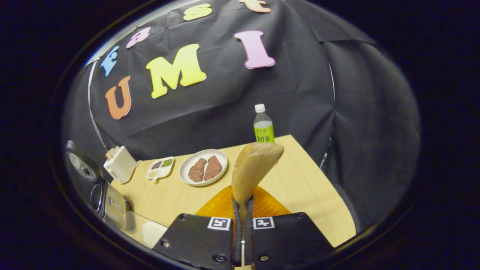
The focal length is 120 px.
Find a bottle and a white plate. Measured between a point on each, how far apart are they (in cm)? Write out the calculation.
Bottle: at (262, 122), depth ≈ 35.0 cm
White plate: at (205, 154), depth ≈ 50.4 cm
Gap in the image plane ≈ 25.5 cm
Depth gap = 50.4 − 35.0 = 15.4 cm
Total distance = √(gap in the image plane² + depth gap²) = √(25.5² + 15.4²) = 29.8 cm
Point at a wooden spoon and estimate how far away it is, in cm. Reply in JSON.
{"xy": [259, 156], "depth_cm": 8.2}
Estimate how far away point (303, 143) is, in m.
0.702
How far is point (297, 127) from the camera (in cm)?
65.2
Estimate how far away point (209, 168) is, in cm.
41.9
